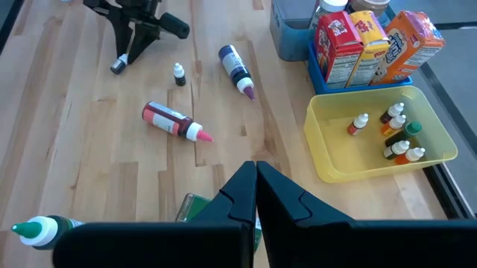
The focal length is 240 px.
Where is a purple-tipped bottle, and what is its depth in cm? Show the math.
Position in the image: (235, 69)
Edge pixels: (230, 78), (246, 68)
Size in the image = sqrt((246 - 230)^2 + (78 - 68)^2) = 19 px
Real size: about 3.4 cm
Distance from the camera = focal length * real size / size in the image = 240 * 3.4 / 19 = 42.9 cm
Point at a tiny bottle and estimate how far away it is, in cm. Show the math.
Position in the image: (356, 126)
Edge pixels: (349, 133), (368, 114)
Size in the image = sqrt((368 - 349)^2 + (133 - 114)^2) = 27 px
Real size: about 4.3 cm
Distance from the camera = focal length * real size / size in the image = 240 * 4.3 / 27 = 38.2 cm
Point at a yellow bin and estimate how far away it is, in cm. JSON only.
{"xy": [348, 158], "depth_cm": 38.7}
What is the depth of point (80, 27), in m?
0.501
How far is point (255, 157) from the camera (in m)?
0.383
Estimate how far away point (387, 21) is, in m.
0.416
